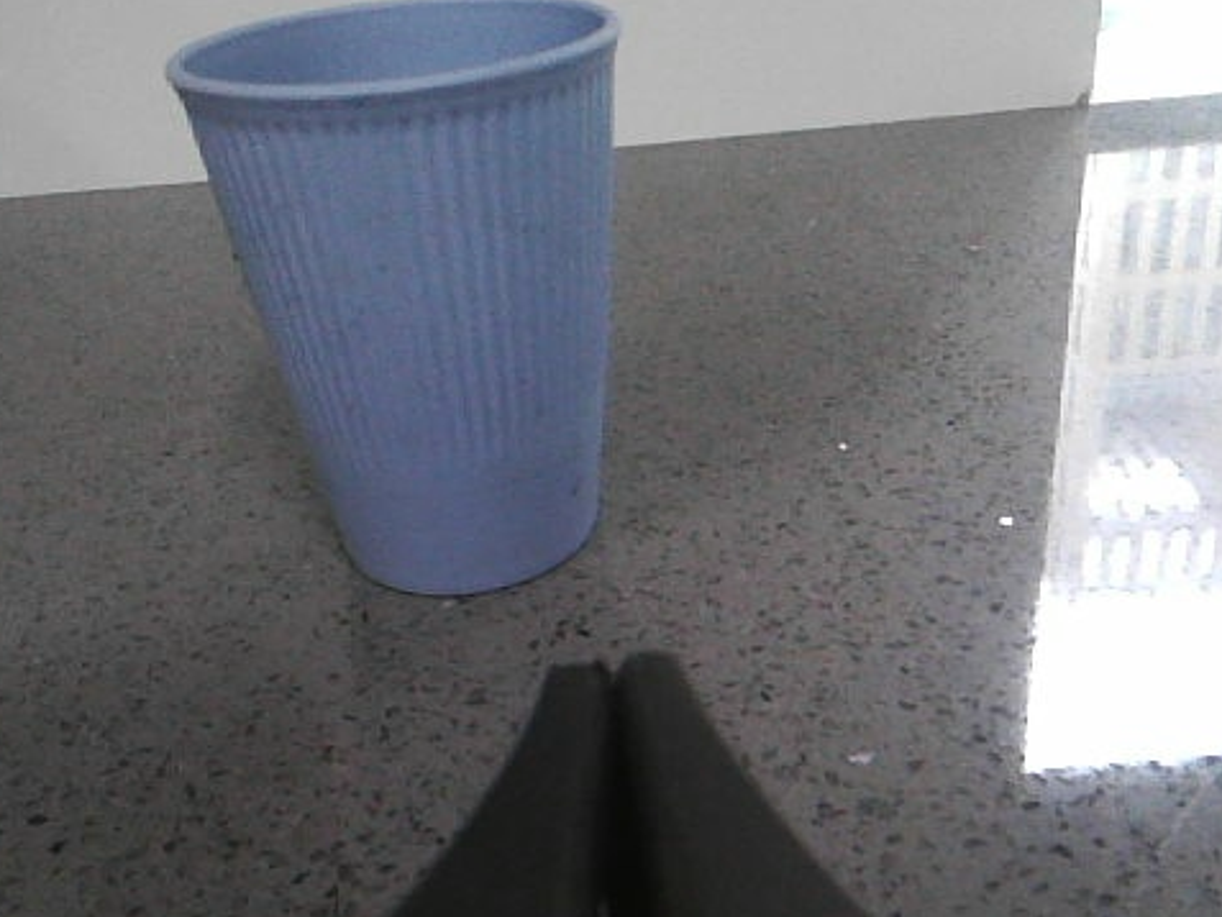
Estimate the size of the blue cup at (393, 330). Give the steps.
Actual size: about 12.6 cm
Opposite edges: (393, 3), (393, 587)
Apparent size = 587 - 3 = 584 px
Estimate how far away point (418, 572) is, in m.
0.256
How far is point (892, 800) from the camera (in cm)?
20.2
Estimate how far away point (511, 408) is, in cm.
23.7
